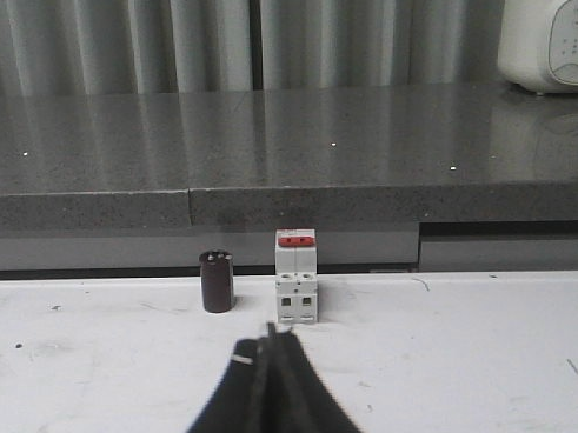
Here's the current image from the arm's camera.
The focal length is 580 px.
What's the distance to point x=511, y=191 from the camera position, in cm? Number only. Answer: 56.0
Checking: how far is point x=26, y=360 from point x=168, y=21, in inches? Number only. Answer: 34.1
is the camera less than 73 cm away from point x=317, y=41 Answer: no
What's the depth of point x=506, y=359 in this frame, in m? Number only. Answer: 0.458
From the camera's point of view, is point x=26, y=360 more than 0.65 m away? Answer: no
